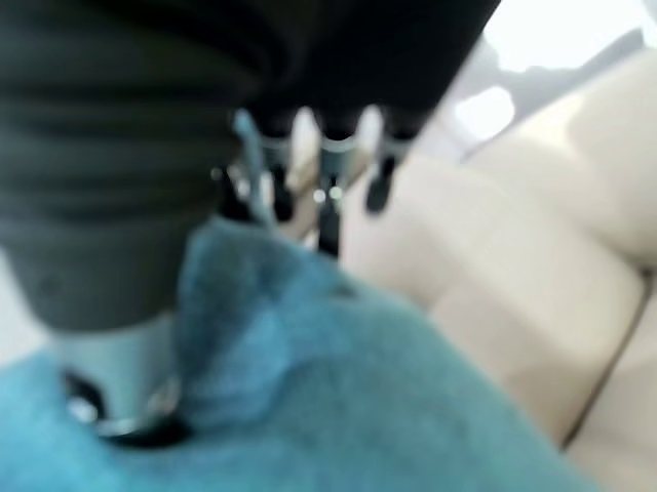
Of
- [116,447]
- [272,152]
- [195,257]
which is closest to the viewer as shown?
[116,447]

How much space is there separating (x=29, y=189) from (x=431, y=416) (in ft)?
0.29

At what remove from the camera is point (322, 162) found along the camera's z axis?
0.457ft

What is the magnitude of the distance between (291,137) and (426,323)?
0.09 metres

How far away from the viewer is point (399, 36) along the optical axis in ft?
0.22

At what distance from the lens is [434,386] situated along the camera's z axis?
83 millimetres

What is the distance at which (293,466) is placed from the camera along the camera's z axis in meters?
0.07

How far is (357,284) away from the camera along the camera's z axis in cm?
10.2

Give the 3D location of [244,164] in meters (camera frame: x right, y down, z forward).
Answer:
(-0.029, -0.042, 0.139)

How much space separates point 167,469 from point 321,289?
5.5cm

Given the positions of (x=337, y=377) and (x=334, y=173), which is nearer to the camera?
(x=337, y=377)

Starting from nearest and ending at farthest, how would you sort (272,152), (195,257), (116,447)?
(116,447) → (195,257) → (272,152)

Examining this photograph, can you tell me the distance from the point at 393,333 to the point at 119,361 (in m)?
0.06

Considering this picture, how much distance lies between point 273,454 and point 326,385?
0.02 metres

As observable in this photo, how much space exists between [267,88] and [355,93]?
1.16 inches

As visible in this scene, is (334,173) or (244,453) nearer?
(244,453)

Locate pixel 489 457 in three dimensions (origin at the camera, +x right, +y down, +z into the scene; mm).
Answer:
(40, 45, 75)

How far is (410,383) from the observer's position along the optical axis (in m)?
0.08

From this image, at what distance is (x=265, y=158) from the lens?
0.452 ft

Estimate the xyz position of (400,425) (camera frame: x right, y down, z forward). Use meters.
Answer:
(0.020, 0.038, 0.074)

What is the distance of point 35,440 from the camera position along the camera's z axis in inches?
2.37

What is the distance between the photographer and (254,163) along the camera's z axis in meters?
0.14

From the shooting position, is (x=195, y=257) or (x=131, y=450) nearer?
(x=131, y=450)
